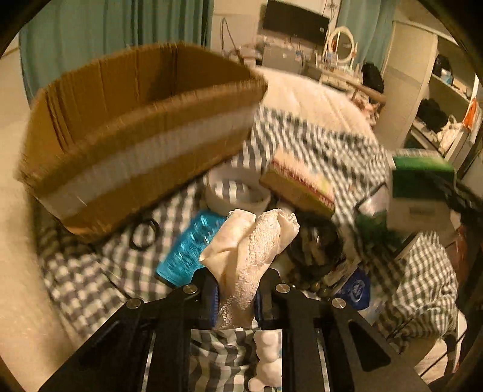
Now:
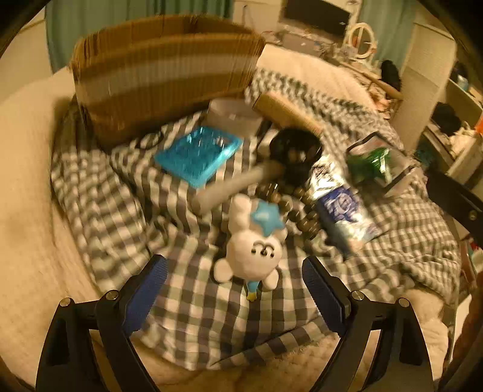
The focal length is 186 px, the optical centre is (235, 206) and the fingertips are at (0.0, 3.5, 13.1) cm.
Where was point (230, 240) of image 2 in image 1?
[261, 366]
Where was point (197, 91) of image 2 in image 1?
[190, 165]
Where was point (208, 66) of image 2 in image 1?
[202, 135]
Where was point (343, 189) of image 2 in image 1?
[357, 274]
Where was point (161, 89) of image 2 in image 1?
[146, 178]
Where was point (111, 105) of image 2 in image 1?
[89, 212]
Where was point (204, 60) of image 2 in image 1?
[196, 128]
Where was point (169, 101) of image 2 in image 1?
[158, 187]
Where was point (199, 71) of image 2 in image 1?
[191, 144]
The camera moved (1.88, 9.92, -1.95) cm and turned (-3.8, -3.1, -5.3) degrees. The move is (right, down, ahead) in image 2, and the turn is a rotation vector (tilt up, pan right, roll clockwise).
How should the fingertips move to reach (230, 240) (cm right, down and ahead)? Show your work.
Match in image 1: (261, 366)
Lens distortion: too large to triangulate
Depth by eye ≈ 13.0 cm
Right of the camera = (x − centre x) × depth ÷ focal length = (230 − 235) × 13.0 ÷ 186 = -0.3 cm
Down from the camera = (y − centre y) × depth ÷ focal length = (240 − 206) × 13.0 ÷ 186 = 2.4 cm
From the fingertips = (right, down, depth) − fingertips = (-0.3, 2.4, 13.0) − (0.0, 3.5, 13.1) = (-0.3, -1.1, -0.1) cm
Between the fingers? maybe
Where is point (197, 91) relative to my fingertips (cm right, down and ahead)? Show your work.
Match in image 1: (190, 165)
Lens distortion: too large to triangulate
Depth by eye ≈ 22.4 cm
Right of the camera ≈ -5.4 cm
Down from the camera ≈ -16.3 cm
From the fingertips = (right, down, depth) − fingertips = (-5.4, -16.3, 22.4) − (0.0, 3.5, 13.1) = (-5.4, -19.8, 9.3) cm
Between the fingers? no
